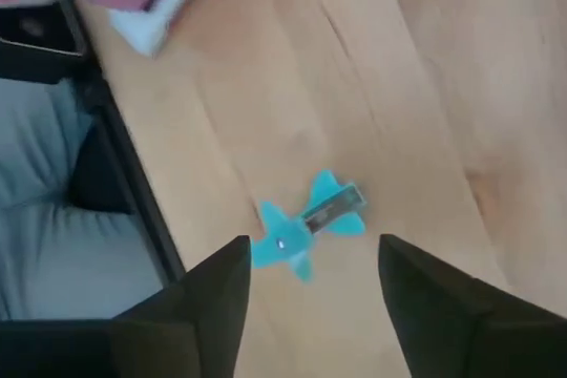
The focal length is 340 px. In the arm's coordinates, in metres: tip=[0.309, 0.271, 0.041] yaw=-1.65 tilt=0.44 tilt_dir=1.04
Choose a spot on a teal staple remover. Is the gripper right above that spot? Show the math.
Teal staple remover: pixel (307, 225)
Spot straight below the gripper: (351, 215)
Offset right in the picture ≈ -0.021 m
Offset up in the picture ≈ -0.007 m
Picture right, in the arm's axes = (cos(yaw), sin(yaw)) = (cos(-1.65), sin(-1.65)) = (-0.079, -0.997)
Picture up, in the arm's axes = (-sin(yaw), cos(yaw)) = (0.997, -0.079)
Move = offset right · picture right + offset up · picture up = -0.021 · (-0.079, -0.997) + (-0.007) · (0.997, -0.079) = (-0.005, 0.021) m
Target = tip + move = (0.309, 0.271) + (-0.005, 0.021) = (0.304, 0.292) m
Distance to move = √((-0.005)² + 0.021²) = 0.022 m
Lined up (within 0.02 m)? 0.022 ≥ 0.02, so no
